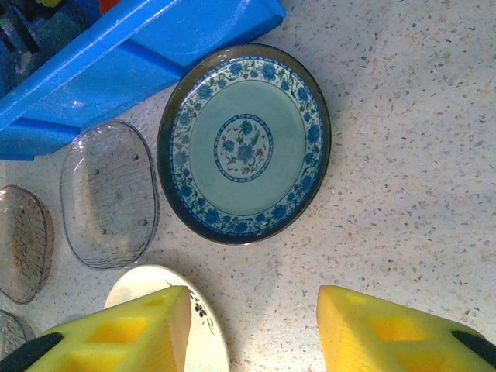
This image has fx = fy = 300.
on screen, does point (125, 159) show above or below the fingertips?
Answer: Point (125, 159) appears above the fingertips in the camera image.
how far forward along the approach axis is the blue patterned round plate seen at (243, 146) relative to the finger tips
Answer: The blue patterned round plate seen at (243, 146) is 6.4in ahead.
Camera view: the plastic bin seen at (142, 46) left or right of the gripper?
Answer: For the plastic bin seen at (142, 46), it's left.
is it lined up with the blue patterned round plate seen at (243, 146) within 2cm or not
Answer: Yes.
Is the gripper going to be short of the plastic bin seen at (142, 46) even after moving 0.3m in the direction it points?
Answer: No.
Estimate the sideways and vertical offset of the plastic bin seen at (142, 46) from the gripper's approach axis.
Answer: The sideways and vertical offset from the gripper's axis to the plastic bin seen at (142, 46) is 3.0in left and 2.7in up.
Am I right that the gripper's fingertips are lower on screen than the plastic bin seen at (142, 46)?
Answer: Yes.
